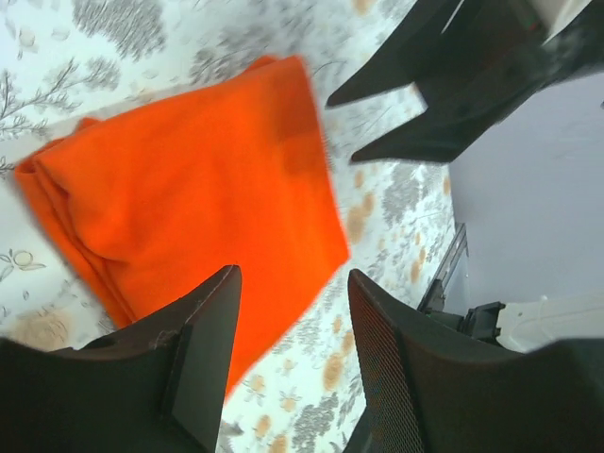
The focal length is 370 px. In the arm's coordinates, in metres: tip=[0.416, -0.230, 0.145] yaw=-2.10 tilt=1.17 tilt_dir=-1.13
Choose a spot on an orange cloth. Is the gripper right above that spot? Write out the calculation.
Orange cloth: pixel (193, 183)
Where the gripper would land: (152, 259)
Offset right in the image ≈ 0.031 m
Offset up in the image ≈ 0.046 m
Image right, in the arm's axes = (cos(yaw), sin(yaw)) = (cos(-2.10), sin(-2.10)) = (-0.505, -0.863)
Image up, in the arm's axes = (-sin(yaw), cos(yaw)) = (0.863, -0.505)
Move = offset right × image right + offset up × image up = 0.031 × (-0.505, -0.863) + 0.046 × (0.863, -0.505) = (0.024, -0.050) m
New position = tip + move = (0.416, -0.230) + (0.024, -0.050) = (0.440, -0.280) m
Distance to move = √(0.024² + (-0.050)²) = 0.055 m
Lined up (within 0.02 m)? 0.055 ≥ 0.02, so no
